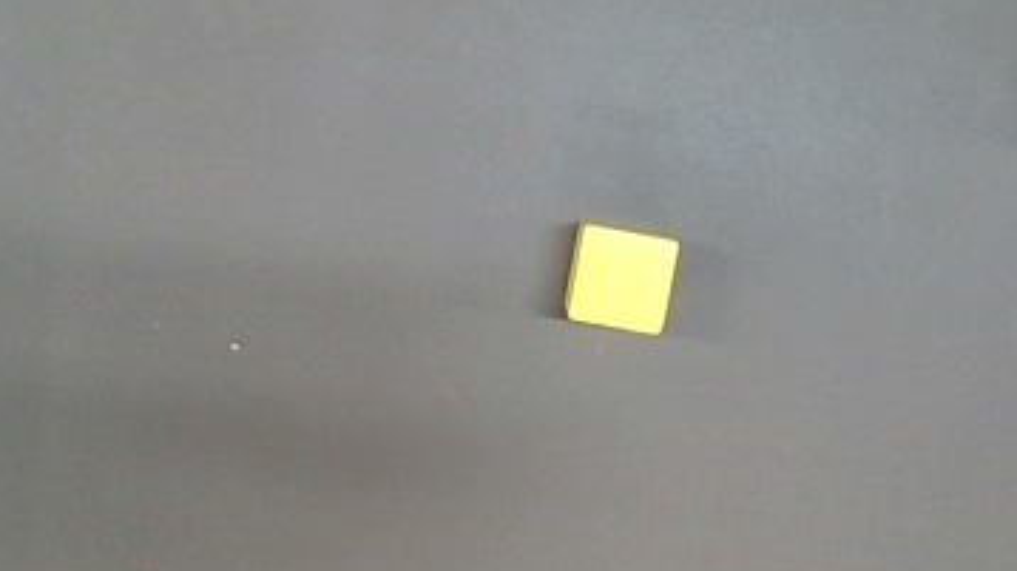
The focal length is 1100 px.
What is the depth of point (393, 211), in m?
0.603
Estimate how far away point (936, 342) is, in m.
0.611
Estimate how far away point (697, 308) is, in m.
0.610
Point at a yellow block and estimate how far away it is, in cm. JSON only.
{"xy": [620, 282], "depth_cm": 56.1}
